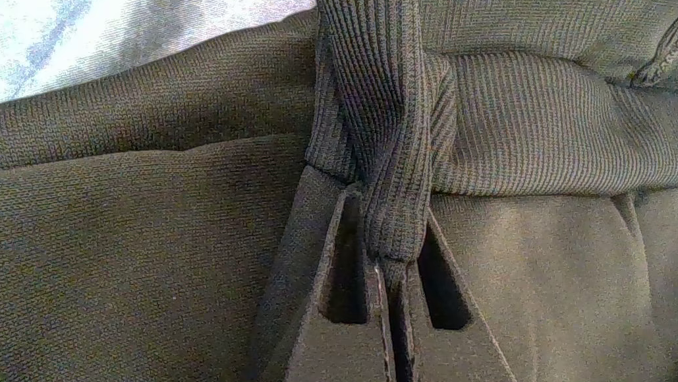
closer to viewer the spot at (517,92) vs the zipper located at (677,38) - The spot at (517,92).
closer to viewer the spot at (612,364) vs the spot at (376,48) - The spot at (376,48).
closer to viewer the spot at (140,140) vs the spot at (2,280) - The spot at (2,280).
closer to viewer the spot at (339,117) vs the spot at (109,349) - The spot at (109,349).
the spot at (109,349) distance from the zipper located at (677,38) - 0.23 m.
